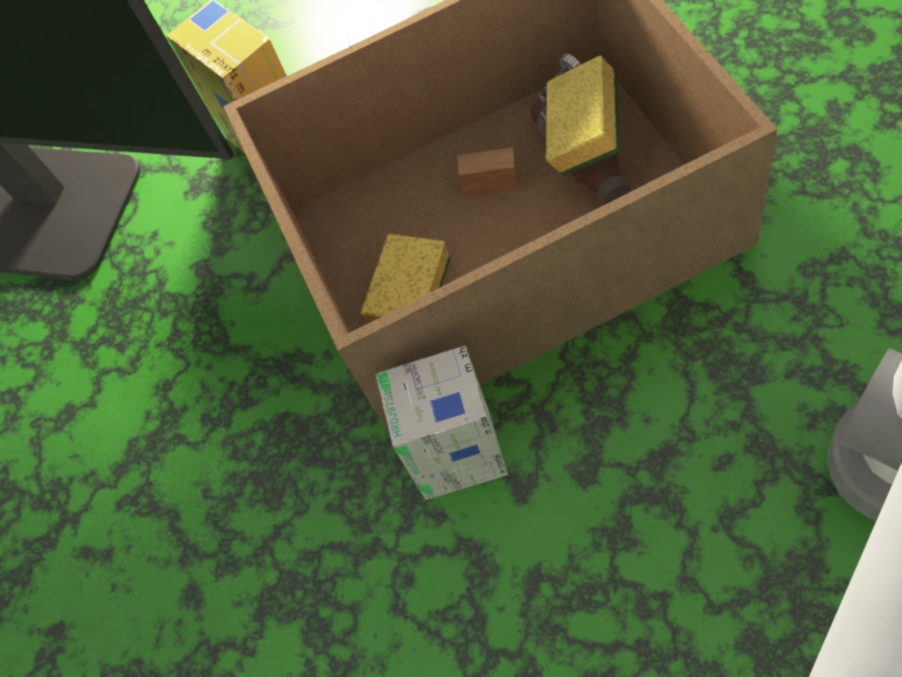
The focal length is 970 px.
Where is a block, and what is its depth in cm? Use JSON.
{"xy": [488, 172], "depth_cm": 99.4}
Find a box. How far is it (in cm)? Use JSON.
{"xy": [440, 423], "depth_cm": 76.9}
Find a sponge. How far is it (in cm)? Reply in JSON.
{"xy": [404, 274], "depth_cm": 95.7}
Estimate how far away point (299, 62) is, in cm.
117.1
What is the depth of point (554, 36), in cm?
102.3
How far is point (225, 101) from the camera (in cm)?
100.8
